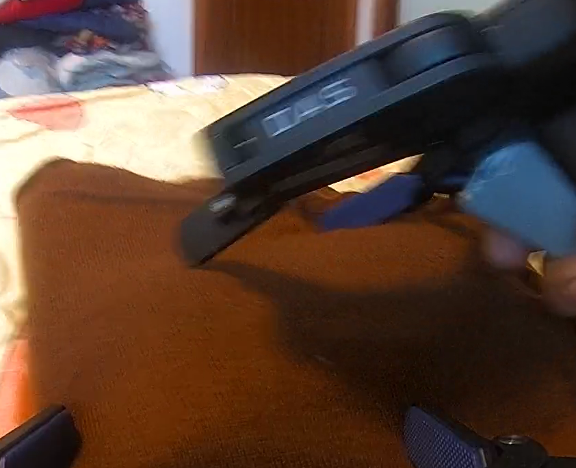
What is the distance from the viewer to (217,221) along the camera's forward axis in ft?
0.534

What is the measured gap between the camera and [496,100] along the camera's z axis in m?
0.125

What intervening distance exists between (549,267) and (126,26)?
2.108 meters

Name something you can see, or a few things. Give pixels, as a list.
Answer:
- brown sweater (247,352)

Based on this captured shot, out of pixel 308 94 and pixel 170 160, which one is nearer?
pixel 308 94

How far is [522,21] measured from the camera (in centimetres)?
11.1

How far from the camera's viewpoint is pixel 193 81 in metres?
0.668

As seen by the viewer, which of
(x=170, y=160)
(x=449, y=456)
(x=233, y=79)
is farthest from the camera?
(x=233, y=79)

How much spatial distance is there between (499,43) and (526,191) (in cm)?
4.0

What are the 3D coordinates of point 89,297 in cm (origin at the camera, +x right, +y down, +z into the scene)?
(-7.0, 2.2, 17.1)

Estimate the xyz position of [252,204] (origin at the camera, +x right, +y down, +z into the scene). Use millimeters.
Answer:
(-11, -9, 154)

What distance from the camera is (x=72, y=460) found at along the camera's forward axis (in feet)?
0.360

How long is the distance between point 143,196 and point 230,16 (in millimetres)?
2347

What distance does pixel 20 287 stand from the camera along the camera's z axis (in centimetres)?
23.1

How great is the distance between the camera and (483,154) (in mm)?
137

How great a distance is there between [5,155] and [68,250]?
26.5cm

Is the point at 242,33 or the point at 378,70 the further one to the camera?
the point at 242,33

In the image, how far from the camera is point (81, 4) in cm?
173.7
